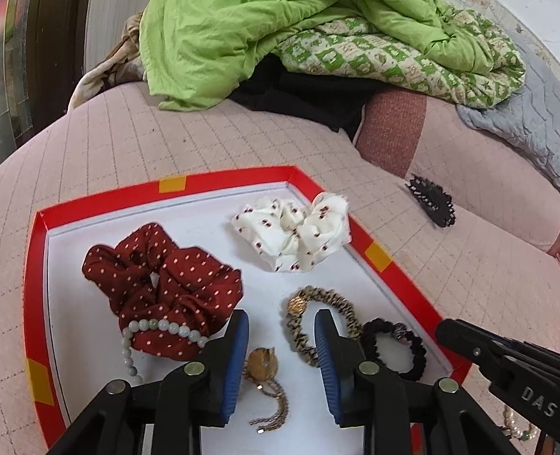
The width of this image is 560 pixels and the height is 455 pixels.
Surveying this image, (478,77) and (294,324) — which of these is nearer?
(294,324)

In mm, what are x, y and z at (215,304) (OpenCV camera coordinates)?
(-36, 42, 139)

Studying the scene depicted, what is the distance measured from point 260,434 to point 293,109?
18.61 inches

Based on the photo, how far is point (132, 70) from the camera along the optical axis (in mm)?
415

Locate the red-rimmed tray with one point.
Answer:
(36, 271)

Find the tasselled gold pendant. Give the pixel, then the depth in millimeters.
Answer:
(263,364), 139 millimeters

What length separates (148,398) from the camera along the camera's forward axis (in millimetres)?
61

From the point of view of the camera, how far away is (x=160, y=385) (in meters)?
0.062

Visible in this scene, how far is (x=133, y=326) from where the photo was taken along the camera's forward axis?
0.114 m

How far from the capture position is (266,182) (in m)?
0.282

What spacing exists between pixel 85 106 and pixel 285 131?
0.374m

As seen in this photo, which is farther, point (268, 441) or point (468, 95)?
point (468, 95)

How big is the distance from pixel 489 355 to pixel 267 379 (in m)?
0.129

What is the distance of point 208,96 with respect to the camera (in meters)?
0.381

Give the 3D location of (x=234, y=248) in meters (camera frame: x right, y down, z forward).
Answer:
(-0.036, 0.017, 0.210)

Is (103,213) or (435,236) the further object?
(435,236)

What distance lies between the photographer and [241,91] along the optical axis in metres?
0.435

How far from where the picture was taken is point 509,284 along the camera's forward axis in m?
0.311

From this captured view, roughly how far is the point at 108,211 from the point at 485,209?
27.45 inches
